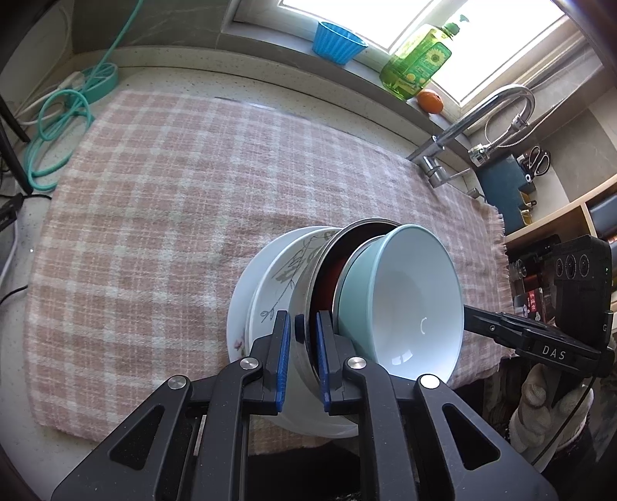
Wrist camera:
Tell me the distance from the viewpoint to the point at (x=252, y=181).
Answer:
Around 249 mm.
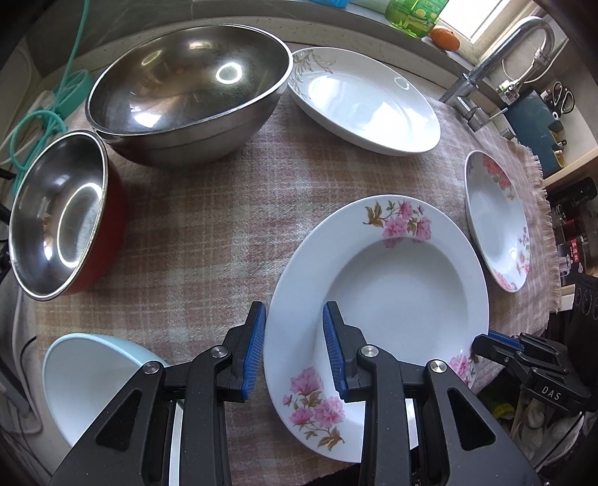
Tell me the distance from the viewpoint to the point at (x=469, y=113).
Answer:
Around 249 mm.
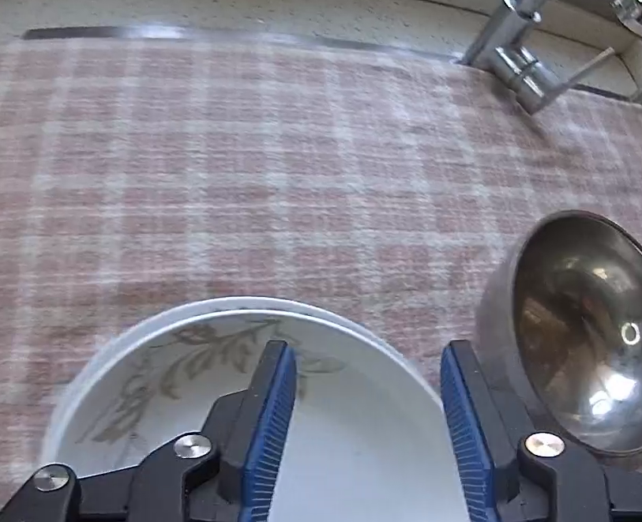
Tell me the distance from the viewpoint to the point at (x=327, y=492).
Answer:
Around 217 mm.
